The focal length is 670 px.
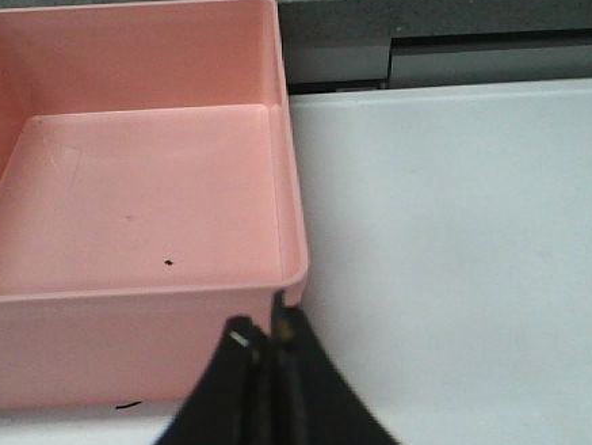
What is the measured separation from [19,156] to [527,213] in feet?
1.309

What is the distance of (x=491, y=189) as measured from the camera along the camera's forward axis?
0.515 metres

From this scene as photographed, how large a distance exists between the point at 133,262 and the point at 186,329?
140 mm

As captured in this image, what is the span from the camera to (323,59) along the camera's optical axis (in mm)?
604

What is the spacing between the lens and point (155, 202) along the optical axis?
497mm

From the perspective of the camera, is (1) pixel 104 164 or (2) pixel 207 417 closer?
(2) pixel 207 417

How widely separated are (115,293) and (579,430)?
0.834 ft

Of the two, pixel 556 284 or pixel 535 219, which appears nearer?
pixel 556 284

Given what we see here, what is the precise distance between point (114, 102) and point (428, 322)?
335mm

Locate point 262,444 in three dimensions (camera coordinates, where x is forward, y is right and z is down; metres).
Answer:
(0.087, -0.004, 0.028)

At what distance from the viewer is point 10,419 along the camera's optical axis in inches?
14.56

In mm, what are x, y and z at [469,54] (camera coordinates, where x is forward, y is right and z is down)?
(613, 158, -153)

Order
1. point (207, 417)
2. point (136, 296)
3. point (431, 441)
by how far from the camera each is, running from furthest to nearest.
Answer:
point (431, 441) → point (136, 296) → point (207, 417)

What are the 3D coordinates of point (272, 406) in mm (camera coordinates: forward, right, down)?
(96, -3, 26)

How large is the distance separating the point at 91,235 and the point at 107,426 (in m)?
0.151

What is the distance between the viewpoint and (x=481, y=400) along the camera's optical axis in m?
0.385

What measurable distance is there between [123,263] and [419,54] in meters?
0.332

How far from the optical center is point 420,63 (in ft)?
2.020

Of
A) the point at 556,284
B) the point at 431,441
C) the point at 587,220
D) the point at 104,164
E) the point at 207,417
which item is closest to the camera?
the point at 207,417

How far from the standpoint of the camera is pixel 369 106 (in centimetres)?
59.3

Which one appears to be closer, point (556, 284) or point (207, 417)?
point (207, 417)

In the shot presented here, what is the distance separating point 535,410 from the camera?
0.382 m

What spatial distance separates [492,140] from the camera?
21.96 inches
